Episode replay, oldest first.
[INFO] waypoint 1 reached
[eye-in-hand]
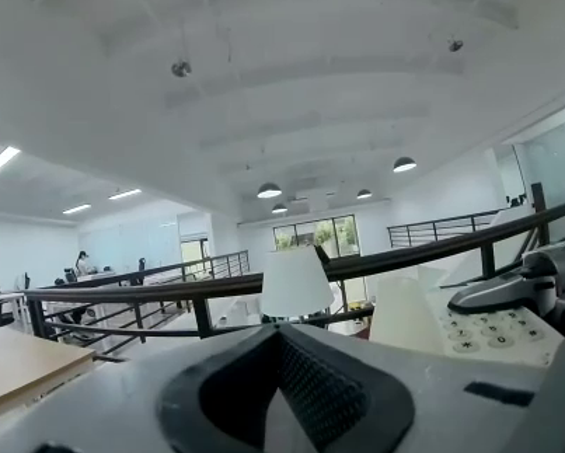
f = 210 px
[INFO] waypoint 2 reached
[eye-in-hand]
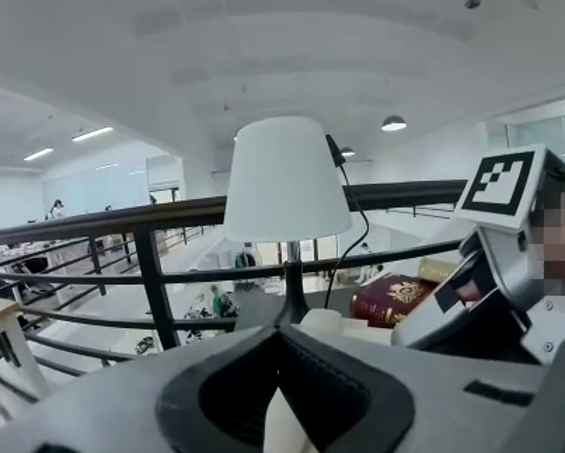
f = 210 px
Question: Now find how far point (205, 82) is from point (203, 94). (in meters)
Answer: 0.40

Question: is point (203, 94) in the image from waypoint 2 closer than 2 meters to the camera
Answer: No

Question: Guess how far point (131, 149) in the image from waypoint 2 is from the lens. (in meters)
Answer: 4.29

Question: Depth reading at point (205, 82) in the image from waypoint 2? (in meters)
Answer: 3.54

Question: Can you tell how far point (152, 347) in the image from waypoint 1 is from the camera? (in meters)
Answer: 2.08

